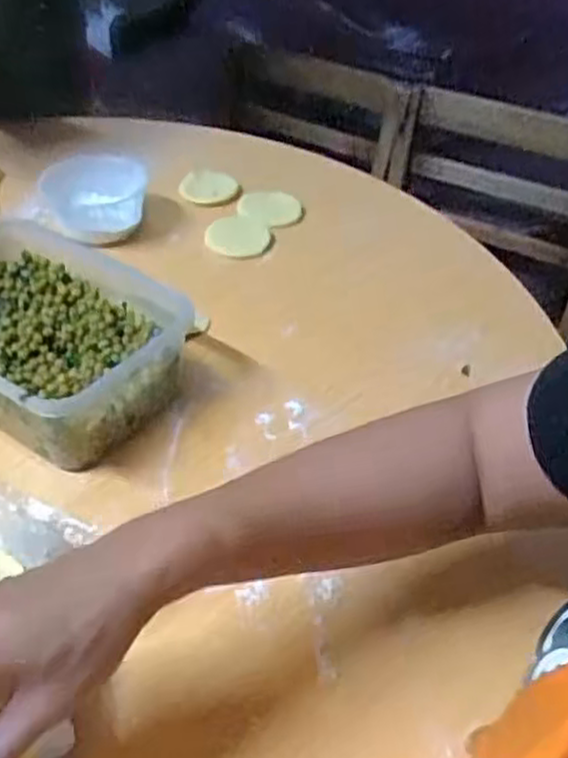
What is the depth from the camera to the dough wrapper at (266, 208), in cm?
84.9
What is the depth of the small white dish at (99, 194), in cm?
80.8
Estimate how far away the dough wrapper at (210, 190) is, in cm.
87.2
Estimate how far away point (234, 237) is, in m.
0.801
